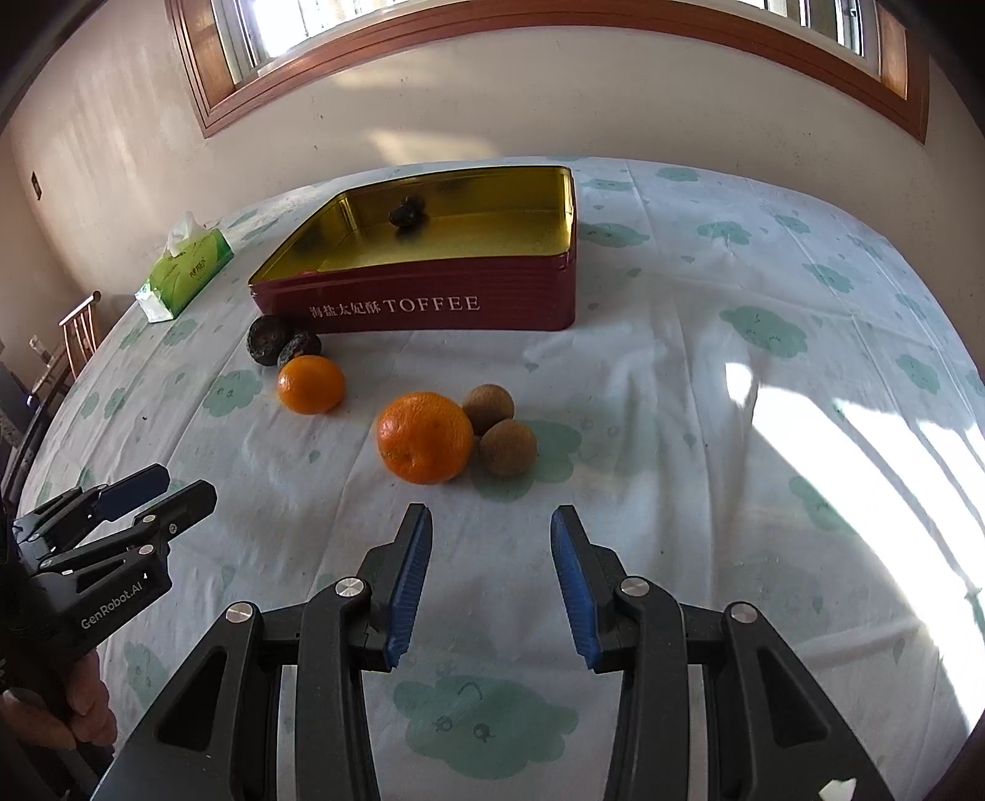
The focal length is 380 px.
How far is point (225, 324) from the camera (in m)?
0.297
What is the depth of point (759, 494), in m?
0.143
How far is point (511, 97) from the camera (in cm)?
45.5
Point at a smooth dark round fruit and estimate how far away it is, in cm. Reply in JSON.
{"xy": [268, 334], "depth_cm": 23.1}
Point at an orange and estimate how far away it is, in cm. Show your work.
Pixel: (425, 437)
Endpoints: (376, 438), (473, 438)
Size in pixels = 473 - 376 = 97 px
Physical size ≈ 4.1 cm
Depth = focal length * physical size / size in pixels = 380 * 4.1 / 97 = 16.1 cm
